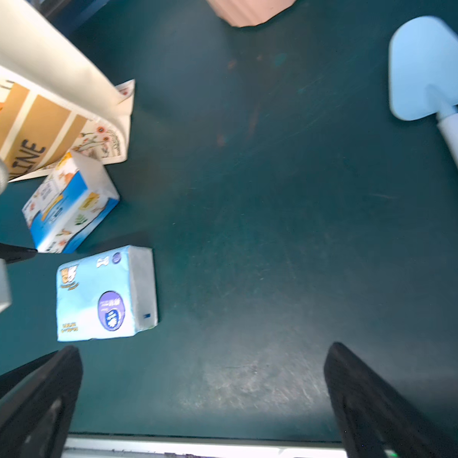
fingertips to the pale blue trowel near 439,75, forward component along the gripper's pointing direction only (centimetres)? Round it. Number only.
22
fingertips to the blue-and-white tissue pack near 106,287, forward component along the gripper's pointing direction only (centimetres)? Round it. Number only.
19
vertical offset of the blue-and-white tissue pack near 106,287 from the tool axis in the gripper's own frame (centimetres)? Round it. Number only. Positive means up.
-13
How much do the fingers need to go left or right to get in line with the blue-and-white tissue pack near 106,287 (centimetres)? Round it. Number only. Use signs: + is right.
-12
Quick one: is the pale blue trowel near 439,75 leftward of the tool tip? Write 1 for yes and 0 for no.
0
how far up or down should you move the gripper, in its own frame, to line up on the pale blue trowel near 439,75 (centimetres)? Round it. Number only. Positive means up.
9
